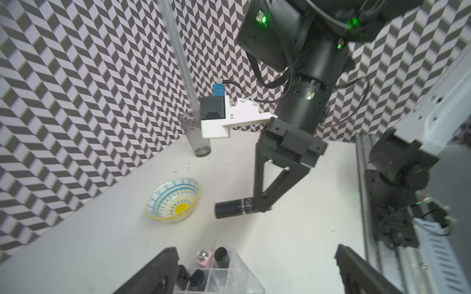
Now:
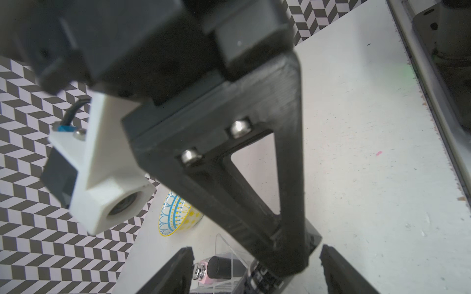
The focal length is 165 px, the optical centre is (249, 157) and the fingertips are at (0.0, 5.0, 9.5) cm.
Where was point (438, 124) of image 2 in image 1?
[364, 229]
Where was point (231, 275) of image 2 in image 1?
[228, 266]
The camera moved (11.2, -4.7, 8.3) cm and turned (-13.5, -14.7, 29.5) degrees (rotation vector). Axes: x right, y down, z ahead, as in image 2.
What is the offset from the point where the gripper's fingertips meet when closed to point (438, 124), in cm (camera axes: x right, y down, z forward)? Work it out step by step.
In image 1: (364, 229)
Lens distortion: small, but non-square pixels can throw off triangulation
Depth: about 17.4 cm
Right of the camera = (x - centre x) * depth / focal length = (438 - 249) * 17.4 / 165 = 19.9 cm
Down from the camera = (y - centre y) * depth / focal length = (124 - 157) * 17.4 / 165 = -3.5 cm
Offset = (right, down, depth) - fingertips = (19.9, -3.5, 17.4) - (0.0, 5.0, 9.5) = (19.9, -8.5, 7.9) cm
If I closed now, would that point be between the fingertips? no
